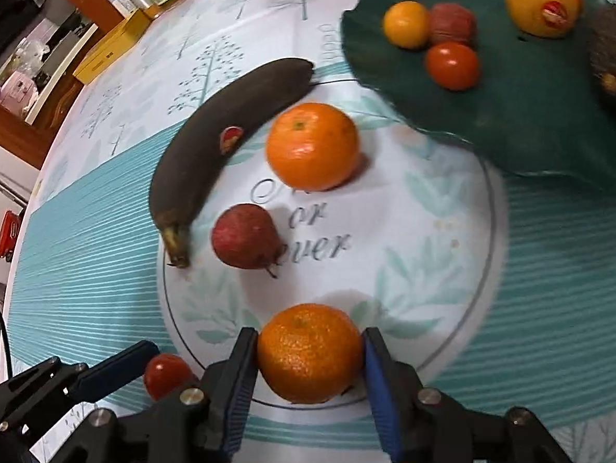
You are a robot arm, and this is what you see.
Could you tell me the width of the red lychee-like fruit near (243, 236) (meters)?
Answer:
0.031 m.
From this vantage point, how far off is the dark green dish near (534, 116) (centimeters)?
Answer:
12.3 cm.
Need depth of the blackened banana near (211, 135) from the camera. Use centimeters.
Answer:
17.9 cm.
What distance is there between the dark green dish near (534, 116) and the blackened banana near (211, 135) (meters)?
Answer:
0.186 m.
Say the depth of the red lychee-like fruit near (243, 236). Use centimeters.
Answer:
14.0 cm.
